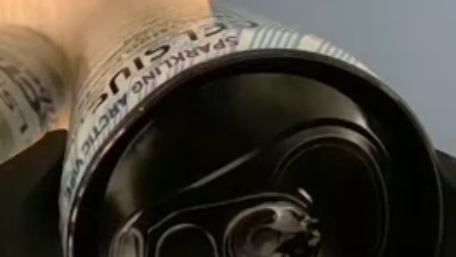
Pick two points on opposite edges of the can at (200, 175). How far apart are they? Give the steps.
True size ≈ 5.6 cm
Endpoints: (63, 175), (437, 175)
Size in pixels = 437 − 63 = 374 px
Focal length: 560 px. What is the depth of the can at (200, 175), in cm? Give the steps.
Distance = focal length × true size / size in pixels = 560 × 5.6 / 374 = 8.4 cm
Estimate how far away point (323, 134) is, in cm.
8.2
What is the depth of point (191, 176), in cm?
8.1
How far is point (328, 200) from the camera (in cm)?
8.3
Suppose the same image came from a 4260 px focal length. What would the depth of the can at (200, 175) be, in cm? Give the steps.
Distance = focal length × true size / size in pixels = 4260 × 5.6 / 374 = 63.8 cm
